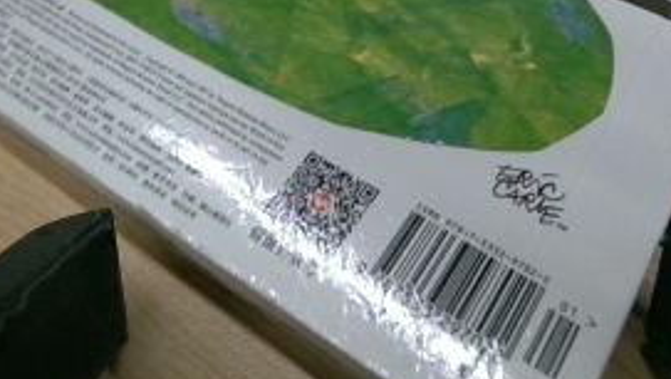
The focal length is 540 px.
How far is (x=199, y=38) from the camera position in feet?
0.368

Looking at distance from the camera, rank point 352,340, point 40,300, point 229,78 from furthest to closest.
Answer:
point 229,78 → point 352,340 → point 40,300

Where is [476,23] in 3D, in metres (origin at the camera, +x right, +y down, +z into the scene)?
(0.026, -0.031, 0.099)

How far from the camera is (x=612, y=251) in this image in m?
0.080

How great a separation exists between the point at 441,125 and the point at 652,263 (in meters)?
0.040

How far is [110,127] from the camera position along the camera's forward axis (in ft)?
0.339

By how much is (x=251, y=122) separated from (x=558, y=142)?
0.177 ft

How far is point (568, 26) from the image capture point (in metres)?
0.110

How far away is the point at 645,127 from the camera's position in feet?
0.327

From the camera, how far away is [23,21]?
4.57 inches

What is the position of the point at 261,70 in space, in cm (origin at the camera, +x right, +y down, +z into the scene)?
(-1.3, -2.1, 9.7)

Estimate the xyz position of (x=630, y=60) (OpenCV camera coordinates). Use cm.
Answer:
(5.9, -2.6, 10.7)

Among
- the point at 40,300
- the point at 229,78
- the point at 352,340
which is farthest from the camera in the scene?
the point at 229,78

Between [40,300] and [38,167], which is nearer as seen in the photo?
[40,300]

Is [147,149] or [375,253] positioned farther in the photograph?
[147,149]

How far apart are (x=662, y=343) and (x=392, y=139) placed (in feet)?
0.173

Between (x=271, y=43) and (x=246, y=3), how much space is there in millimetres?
19

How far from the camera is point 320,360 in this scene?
94 millimetres

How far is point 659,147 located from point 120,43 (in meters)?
0.106

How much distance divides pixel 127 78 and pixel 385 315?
0.228ft

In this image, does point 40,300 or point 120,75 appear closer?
point 40,300

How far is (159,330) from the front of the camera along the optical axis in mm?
97

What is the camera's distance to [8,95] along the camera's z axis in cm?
10.8
